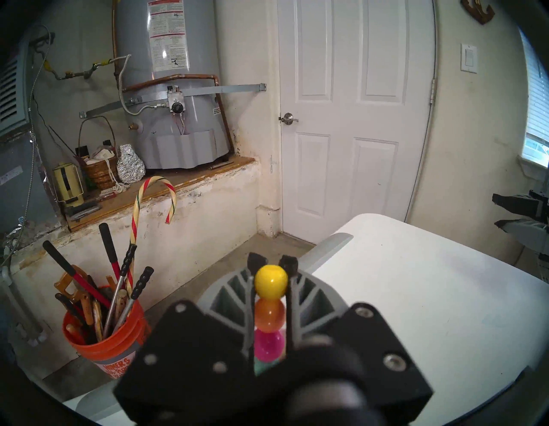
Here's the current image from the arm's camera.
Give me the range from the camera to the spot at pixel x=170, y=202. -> About 102.0 centimetres.
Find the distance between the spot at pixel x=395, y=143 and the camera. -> About 93.8 centimetres.
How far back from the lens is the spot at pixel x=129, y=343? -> About 63.7 centimetres.
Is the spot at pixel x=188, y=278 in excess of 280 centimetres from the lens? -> No.
